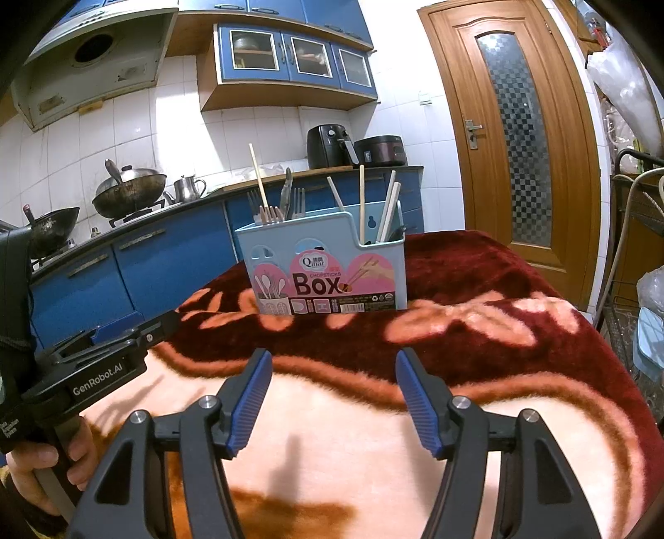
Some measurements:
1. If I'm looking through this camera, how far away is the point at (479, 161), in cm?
That's 113.7 centimeters.
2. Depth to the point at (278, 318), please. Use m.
Looks like 0.290 meters.
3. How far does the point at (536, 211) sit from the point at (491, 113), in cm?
I'd say 59.4 centimeters.
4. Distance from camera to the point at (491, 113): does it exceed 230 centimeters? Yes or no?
no
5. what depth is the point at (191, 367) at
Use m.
That's 0.223 meters.
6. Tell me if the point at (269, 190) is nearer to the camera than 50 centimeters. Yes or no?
no
